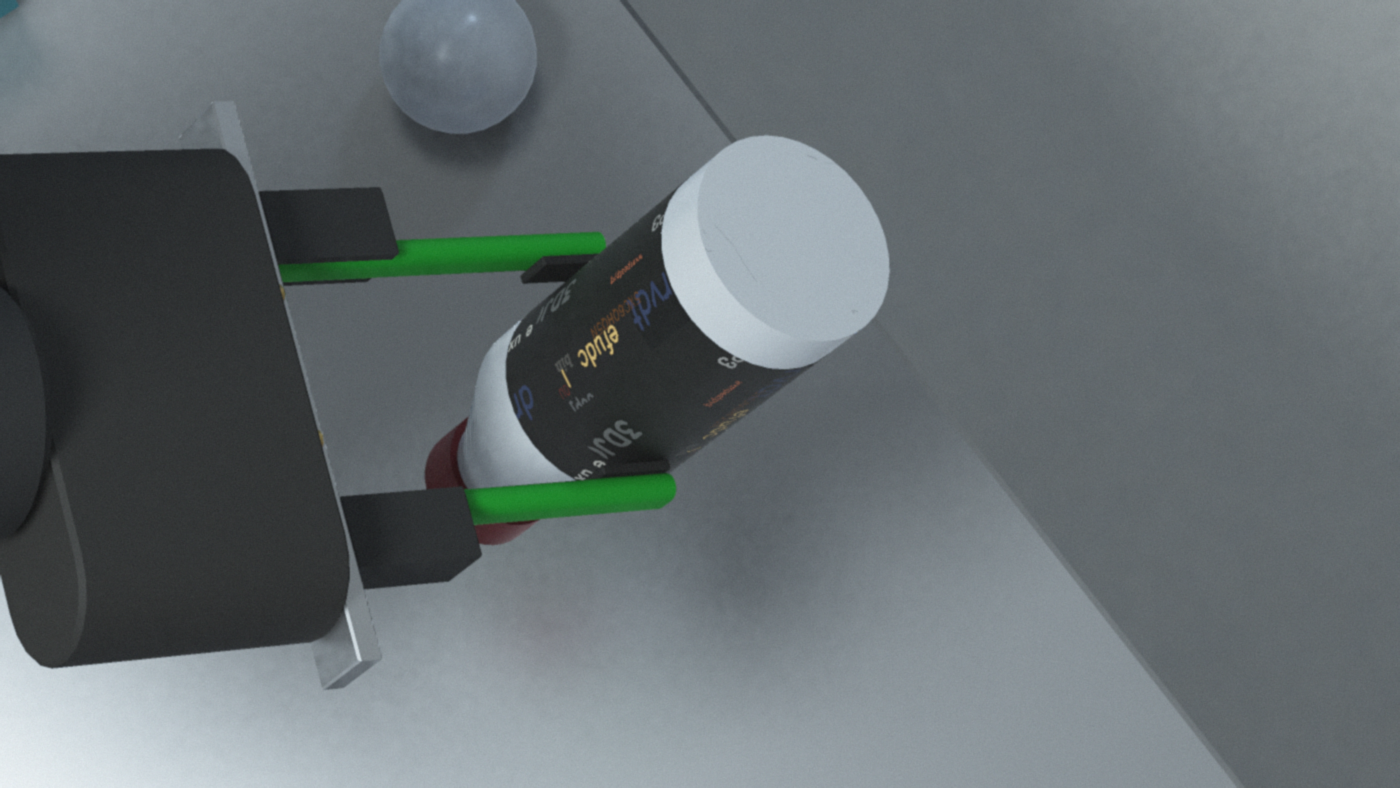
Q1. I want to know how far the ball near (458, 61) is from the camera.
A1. 1184 mm

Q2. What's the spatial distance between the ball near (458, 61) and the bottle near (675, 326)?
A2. 246 mm

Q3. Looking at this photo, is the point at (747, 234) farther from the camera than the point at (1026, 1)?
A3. no

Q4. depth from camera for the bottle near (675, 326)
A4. 957 mm

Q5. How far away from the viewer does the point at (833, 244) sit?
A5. 962 mm

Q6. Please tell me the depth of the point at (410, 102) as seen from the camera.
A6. 1194 mm

